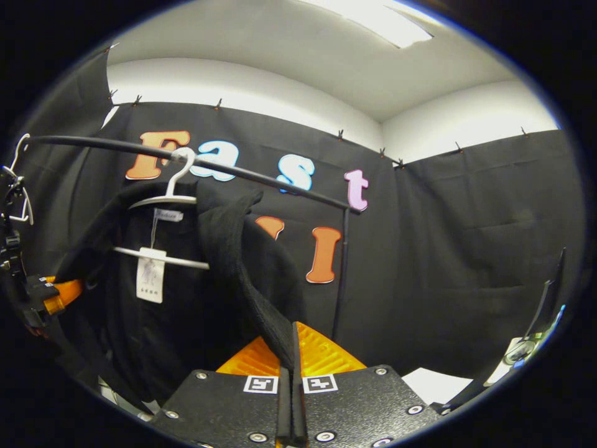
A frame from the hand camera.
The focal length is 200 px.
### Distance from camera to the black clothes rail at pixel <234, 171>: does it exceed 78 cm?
no

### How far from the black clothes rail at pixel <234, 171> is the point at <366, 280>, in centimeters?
105.4

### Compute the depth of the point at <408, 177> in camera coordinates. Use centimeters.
135.3

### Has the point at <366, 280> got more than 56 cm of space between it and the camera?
yes

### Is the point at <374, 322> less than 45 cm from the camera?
no

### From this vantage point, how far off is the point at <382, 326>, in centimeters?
110.8

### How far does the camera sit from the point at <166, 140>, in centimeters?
77.5

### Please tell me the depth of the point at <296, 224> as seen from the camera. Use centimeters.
98.8

